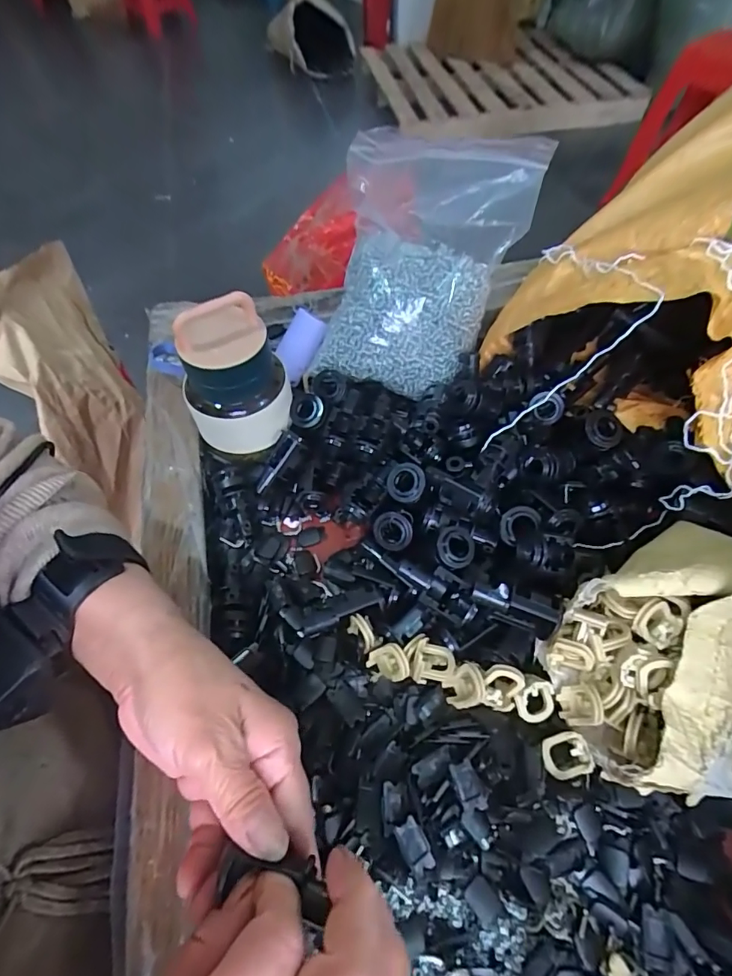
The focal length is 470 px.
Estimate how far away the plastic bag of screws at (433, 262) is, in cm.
35.7
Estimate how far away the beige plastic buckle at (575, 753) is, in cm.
26.1
